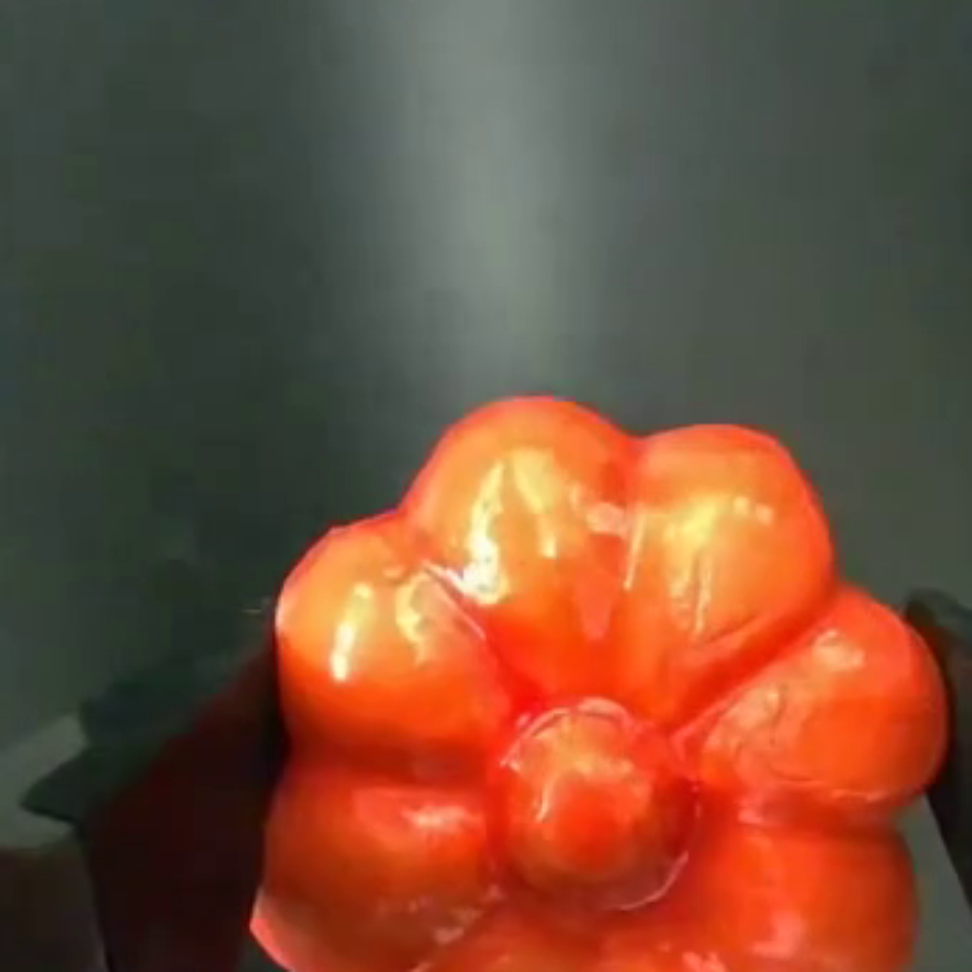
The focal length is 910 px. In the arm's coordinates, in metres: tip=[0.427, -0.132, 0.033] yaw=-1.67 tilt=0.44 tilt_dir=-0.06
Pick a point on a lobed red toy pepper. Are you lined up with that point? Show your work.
Lobed red toy pepper: pixel (591, 709)
Where the gripper would land: (598, 646)
Error right in the picture ≈ -0.003 m
Error up in the picture ≈ -0.004 m
Picture right, in the arm's axes = (cos(yaw), sin(yaw)) = (cos(-1.67), sin(-1.67)) = (-0.099, -0.995)
Picture up, in the arm's axes = (-sin(yaw), cos(yaw)) = (0.995, -0.099)
Move = error right × picture right + error up × picture up = -0.003 × (-0.099, -0.995) + (-0.004) × (0.995, -0.099) = (-0.004, 0.003) m
Goal = tip + move = (0.427, -0.132) + (-0.004, 0.003) = (0.423, -0.129) m
Distance to move = √((-0.004)² + 0.003²) = 0.005 m
Lined up (within 0.02 m)? 0.005 < 0.02, so yes
